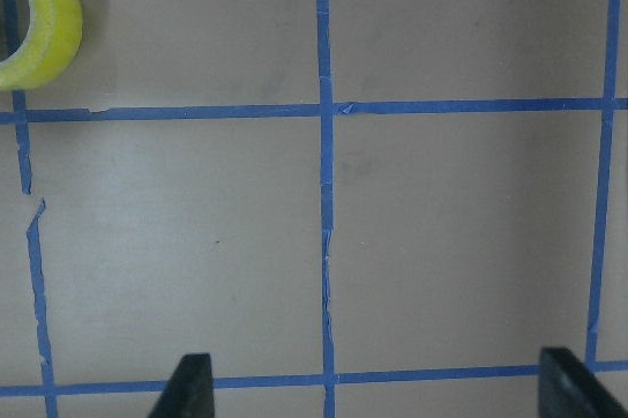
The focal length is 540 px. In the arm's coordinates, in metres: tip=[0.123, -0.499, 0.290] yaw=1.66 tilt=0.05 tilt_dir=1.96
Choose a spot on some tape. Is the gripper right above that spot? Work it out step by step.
Tape: at (62, 20)
Spot straight below the gripper: (331, 204)
Error right in the image ≈ -0.191 m
Error up in the image ≈ 0.146 m
Image right, in the arm's axes = (cos(yaw), sin(yaw)) = (cos(1.66), sin(1.66)) = (-0.089, 0.996)
Image up, in the arm's axes = (-sin(yaw), cos(yaw)) = (-0.996, -0.089)
Move = error right × image right + error up × image up = -0.191 × (-0.089, 0.996) + 0.146 × (-0.996, -0.089) = (-0.128, -0.203) m
Goal = tip + move = (0.123, -0.499) + (-0.128, -0.203) = (-0.005, -0.702) m
Distance to move = √((-0.128)² + (-0.203)²) = 0.240 m
Lined up (within 0.02 m)? 0.240 ≥ 0.02, so no
